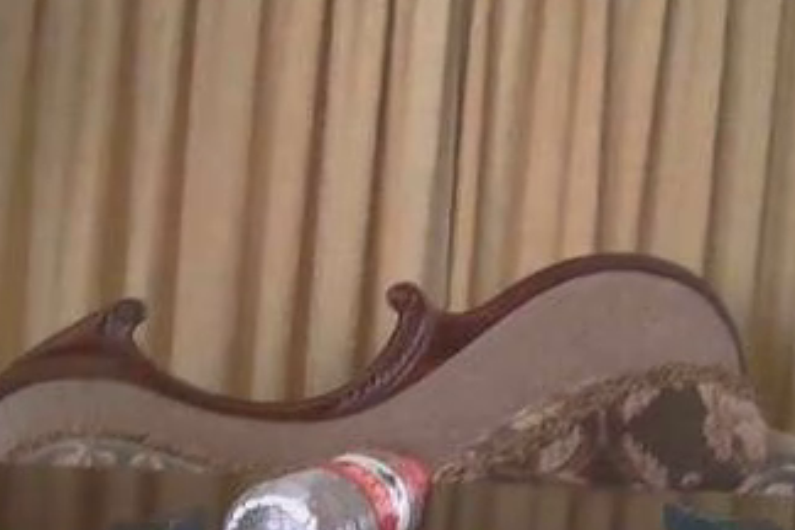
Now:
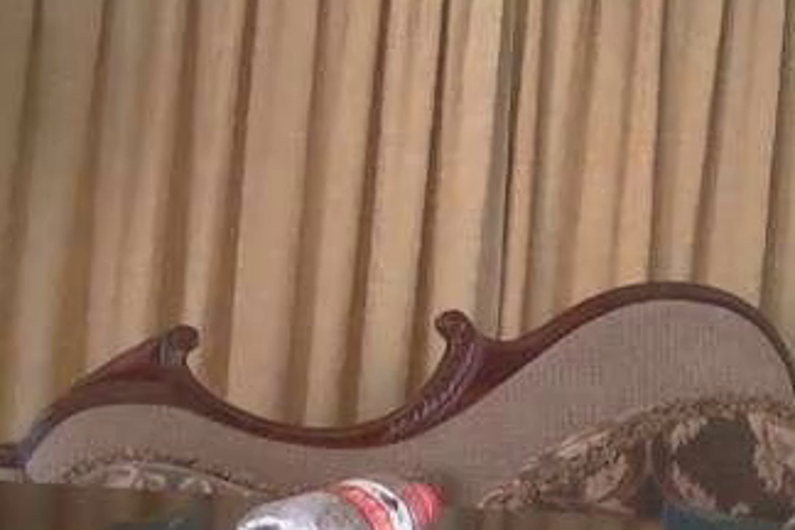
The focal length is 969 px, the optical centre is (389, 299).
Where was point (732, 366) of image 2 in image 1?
[682, 337]
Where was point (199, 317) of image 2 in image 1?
[143, 290]
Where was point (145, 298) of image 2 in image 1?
[87, 270]
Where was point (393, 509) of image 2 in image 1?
[391, 485]
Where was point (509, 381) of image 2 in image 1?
[461, 353]
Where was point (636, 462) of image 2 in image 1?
[590, 433]
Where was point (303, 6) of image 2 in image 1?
out of view
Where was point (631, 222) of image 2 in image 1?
[579, 194]
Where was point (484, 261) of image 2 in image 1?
[433, 233]
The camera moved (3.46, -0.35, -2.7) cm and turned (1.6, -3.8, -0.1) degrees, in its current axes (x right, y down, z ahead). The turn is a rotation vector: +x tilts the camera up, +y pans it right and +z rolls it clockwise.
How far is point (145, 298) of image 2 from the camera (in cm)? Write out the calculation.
Match in image 1: (87, 270)
Lens distortion: small
Without the rotation = (87, 270) rotated by (-1.6, 3.8, 0.1) degrees = (156, 297)
Parallax in x = 156 − 145 = 11 px
Pixels from centre = 156 − 389 = -233 px
Depth = (focal length × move right − pixels from centre × move ahead) / parallax = (969 × 3.46 − (-233) × (-2.7)) / 11 = (3352.74 − 629.1) / 11 = 2723.64 / 11 = 247.6 cm
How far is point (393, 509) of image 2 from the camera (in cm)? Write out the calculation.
Match in image 1: (391, 485)
Lens distortion: small
Without the rotation = (391, 485) rotated by (-1.6, 3.8, 0.1) degrees = (455, 514)
Parallax in x = 455 − 393 = 62 px
Pixels from centre = 455 − 389 = 66 px
Depth = (focal length × move right − pixels from centre × move ahead) / parallax = (969 × 3.46 − 66 × (-2.7)) / 62 = (3352.74 − (-178.2)) / 62 = 3530.94 / 62 = 57.0 cm
